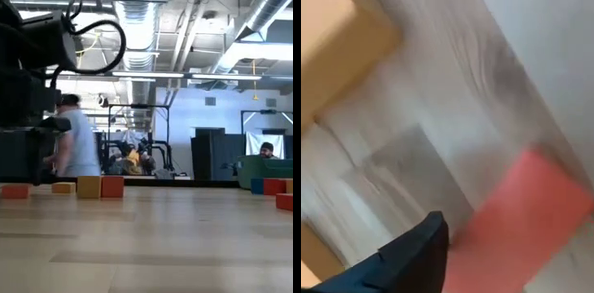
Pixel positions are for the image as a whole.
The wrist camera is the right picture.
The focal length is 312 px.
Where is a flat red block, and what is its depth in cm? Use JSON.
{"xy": [514, 233], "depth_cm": 10.8}
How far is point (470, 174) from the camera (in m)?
0.12
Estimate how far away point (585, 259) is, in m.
0.12
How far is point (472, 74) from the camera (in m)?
0.11
